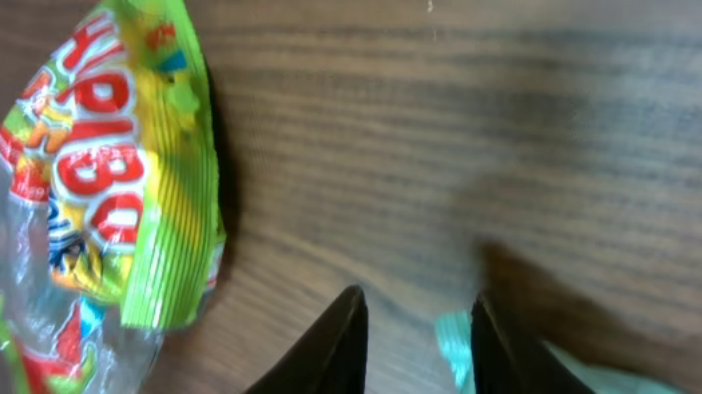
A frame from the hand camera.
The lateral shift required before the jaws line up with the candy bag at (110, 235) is 10.3cm left.
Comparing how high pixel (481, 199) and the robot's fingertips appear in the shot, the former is higher.
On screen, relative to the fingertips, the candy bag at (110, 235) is higher.
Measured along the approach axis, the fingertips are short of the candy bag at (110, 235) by 4.6cm.
